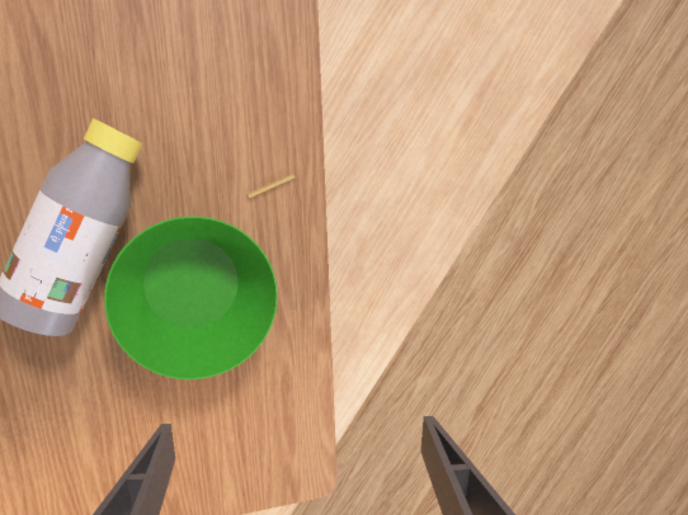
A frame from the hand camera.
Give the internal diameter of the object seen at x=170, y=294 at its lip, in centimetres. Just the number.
10.0
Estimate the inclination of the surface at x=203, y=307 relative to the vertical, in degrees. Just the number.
90
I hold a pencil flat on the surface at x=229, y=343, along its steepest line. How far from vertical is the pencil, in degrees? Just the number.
24
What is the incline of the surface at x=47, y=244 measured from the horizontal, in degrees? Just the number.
15
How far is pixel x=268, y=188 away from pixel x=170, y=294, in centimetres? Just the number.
9.9
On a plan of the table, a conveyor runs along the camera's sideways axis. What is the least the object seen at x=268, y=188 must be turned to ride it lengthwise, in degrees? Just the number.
22
